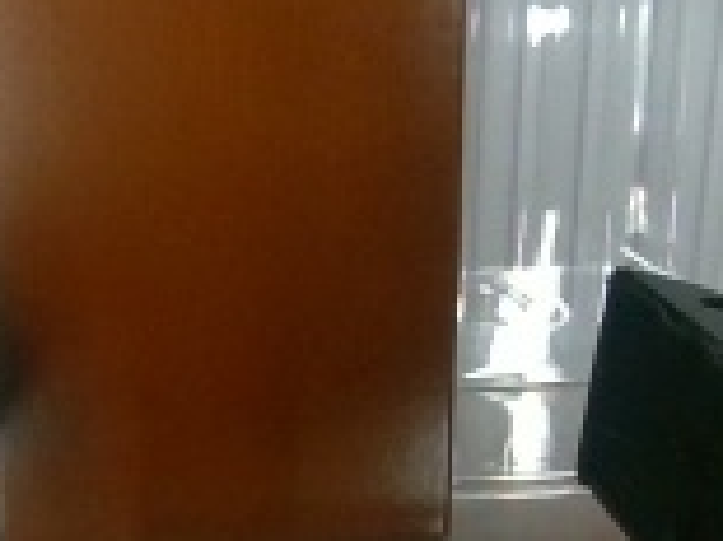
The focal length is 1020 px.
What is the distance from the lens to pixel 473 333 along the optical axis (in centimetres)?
17.5

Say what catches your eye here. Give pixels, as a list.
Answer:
- brown box [212,128]

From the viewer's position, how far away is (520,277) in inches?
6.89

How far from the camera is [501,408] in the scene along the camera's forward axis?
180 mm

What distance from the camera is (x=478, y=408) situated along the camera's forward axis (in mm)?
179
